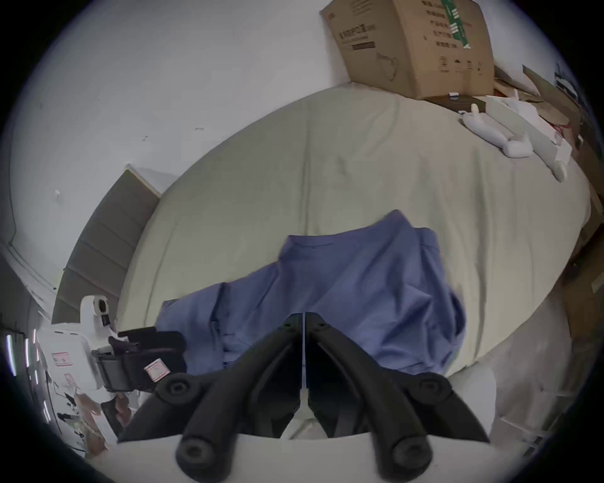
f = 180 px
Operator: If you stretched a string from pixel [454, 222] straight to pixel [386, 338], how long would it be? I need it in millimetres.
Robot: about 172 millimetres
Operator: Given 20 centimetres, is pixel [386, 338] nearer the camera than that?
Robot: yes
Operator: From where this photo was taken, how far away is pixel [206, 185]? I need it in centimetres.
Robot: about 56.4 centimetres
